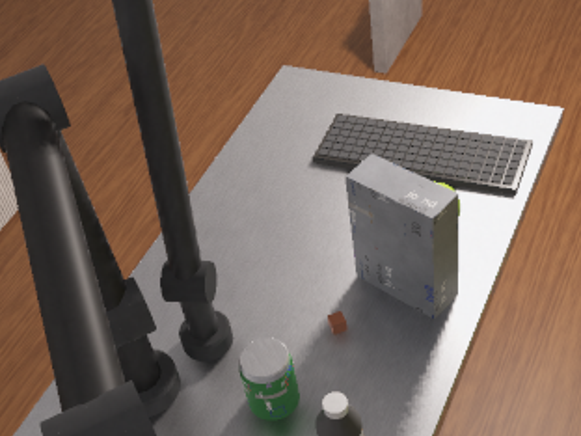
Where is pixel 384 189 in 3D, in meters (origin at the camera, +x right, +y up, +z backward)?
(0.127, 0.039, -1.213)

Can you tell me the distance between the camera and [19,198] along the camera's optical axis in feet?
3.057

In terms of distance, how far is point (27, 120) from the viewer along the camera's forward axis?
99.2 centimetres

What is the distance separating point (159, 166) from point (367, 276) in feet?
1.338

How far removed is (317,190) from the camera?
1537mm

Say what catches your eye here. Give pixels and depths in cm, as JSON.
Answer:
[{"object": "jar", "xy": [269, 379], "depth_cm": 114.7}]

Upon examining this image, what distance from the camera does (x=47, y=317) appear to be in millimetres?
826

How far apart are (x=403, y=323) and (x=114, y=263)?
440 millimetres

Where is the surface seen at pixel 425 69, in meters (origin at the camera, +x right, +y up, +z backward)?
(0.434, 0.475, -2.910)

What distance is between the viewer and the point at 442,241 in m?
1.211

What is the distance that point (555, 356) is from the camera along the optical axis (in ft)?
6.739

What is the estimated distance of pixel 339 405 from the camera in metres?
1.050

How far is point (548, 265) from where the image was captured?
2254 millimetres

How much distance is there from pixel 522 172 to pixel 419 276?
33.7cm
